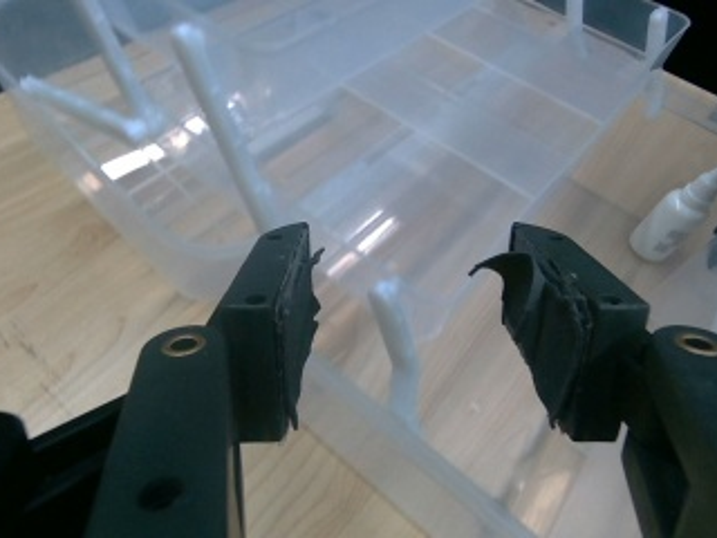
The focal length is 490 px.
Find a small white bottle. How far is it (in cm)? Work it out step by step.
Position in the image: (677, 211)
Edge pixels: (664, 195), (698, 225)
Size in the image = sqrt((698 - 664)**2 + (225 - 195)**2) = 45 px
Physical size ~ 3.0 cm
Depth = focal length * physical size / size in the image = 490 * 3.0 / 45 = 32.7 cm
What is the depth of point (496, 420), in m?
0.288
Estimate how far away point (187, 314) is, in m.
0.304
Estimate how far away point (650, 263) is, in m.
0.379
